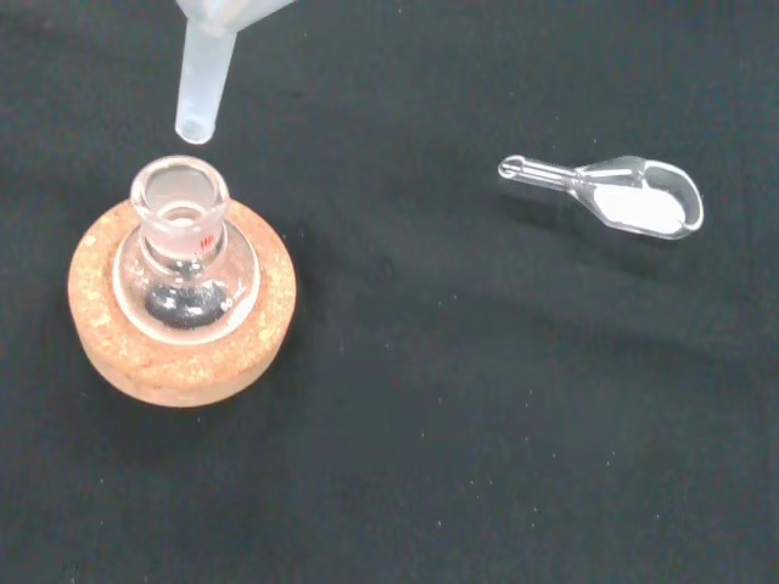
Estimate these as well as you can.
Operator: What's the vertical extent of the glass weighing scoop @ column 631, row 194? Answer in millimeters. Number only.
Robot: 20
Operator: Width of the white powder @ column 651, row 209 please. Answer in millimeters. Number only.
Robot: 20
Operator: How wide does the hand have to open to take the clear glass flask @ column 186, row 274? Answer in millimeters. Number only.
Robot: 46
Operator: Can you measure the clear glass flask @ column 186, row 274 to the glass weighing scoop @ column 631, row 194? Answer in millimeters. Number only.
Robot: 229
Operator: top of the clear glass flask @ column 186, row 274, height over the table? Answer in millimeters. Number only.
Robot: 88
